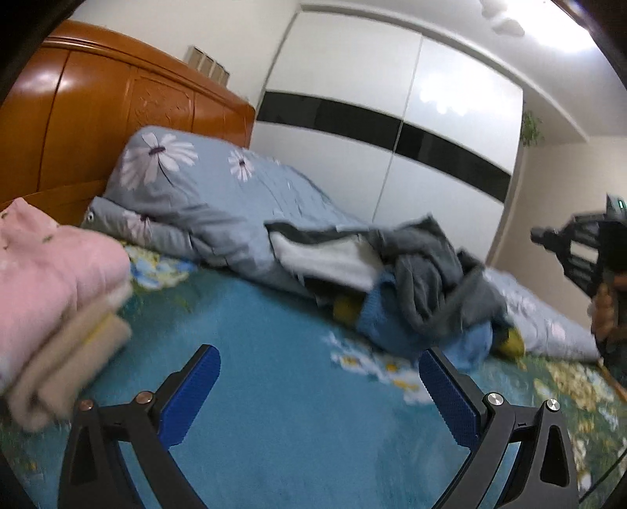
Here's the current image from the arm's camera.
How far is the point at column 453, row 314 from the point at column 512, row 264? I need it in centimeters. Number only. 322.9
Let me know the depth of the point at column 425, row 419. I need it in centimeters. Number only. 23.6
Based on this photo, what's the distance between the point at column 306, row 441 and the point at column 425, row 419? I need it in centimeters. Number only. 15.3
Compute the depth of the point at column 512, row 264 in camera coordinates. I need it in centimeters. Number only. 247.1
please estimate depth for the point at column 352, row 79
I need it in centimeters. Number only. 137.1
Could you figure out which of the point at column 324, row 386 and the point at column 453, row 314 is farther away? point at column 453, row 314
